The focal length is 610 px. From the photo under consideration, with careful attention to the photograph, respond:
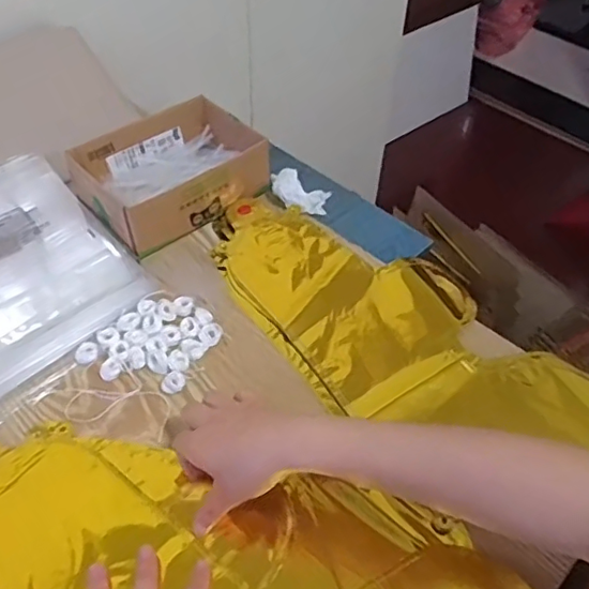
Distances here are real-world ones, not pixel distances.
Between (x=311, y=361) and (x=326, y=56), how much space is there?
1214 mm

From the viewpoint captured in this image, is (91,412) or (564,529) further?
(91,412)

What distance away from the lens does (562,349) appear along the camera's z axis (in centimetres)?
90.1

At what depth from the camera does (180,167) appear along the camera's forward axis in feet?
2.29

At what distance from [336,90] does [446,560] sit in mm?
1388

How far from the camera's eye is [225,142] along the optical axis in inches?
28.56

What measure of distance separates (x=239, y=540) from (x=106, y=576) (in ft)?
0.32

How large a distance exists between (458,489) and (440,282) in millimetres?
313

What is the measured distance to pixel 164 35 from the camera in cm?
97.7

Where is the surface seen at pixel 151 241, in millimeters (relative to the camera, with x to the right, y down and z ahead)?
(-148, -55, 638)

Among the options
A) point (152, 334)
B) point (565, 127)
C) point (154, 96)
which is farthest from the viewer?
point (565, 127)

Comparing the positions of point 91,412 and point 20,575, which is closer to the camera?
point 20,575

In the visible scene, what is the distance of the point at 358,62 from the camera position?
1562mm

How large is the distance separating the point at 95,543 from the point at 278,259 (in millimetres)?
321

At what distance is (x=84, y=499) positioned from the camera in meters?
0.47

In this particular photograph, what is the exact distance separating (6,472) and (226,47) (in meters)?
0.79

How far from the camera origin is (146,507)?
0.47 meters

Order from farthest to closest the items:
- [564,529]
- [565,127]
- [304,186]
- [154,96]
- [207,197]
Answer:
1. [565,127]
2. [154,96]
3. [304,186]
4. [207,197]
5. [564,529]

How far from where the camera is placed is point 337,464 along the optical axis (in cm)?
39.4

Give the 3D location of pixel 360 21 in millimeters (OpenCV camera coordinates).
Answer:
(159, -658, 1484)

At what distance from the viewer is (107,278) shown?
0.62 meters

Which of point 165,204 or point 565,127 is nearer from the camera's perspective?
point 165,204

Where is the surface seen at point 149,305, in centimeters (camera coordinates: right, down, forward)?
(-14.0, 1.1, 59.2)
